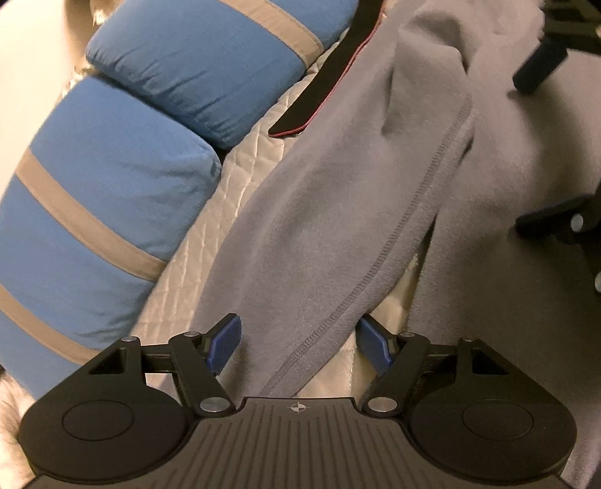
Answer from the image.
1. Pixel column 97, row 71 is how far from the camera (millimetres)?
I'd estimate 309 millimeters.
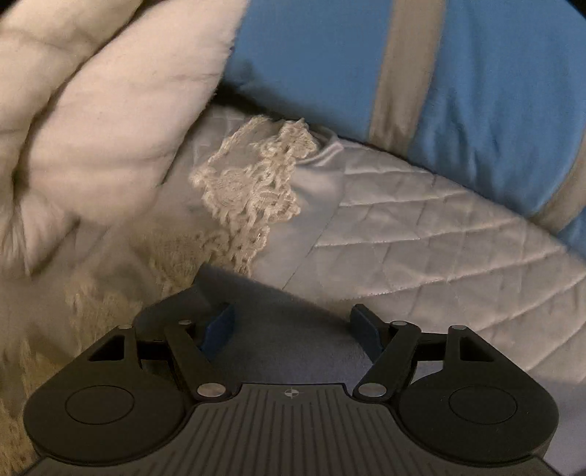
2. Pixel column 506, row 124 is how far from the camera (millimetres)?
I'd estimate 173 millimeters.
